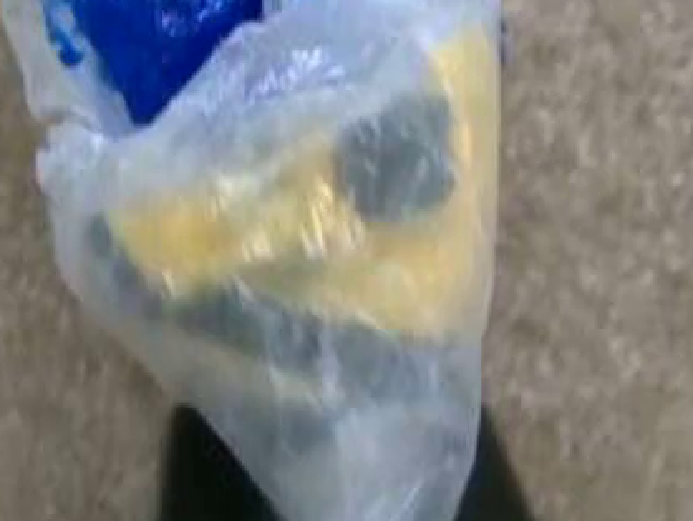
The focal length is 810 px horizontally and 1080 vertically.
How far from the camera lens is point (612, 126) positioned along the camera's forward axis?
188 millimetres

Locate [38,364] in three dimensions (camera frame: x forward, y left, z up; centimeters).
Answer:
(14.6, 5.8, -1.4)

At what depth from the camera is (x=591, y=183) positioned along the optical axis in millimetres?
182

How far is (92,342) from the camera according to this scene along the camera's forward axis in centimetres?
14.9

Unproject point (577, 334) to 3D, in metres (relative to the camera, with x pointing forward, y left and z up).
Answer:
(0.170, -0.046, -0.012)

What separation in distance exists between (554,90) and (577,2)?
0.77 inches

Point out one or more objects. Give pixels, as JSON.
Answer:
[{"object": "plastic wrapper", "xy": [277, 131]}]

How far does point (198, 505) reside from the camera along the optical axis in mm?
95

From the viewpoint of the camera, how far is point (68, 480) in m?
0.141

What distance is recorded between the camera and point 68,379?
0.480 ft

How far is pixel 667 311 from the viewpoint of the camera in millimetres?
177

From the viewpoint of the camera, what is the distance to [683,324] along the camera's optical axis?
0.177 metres
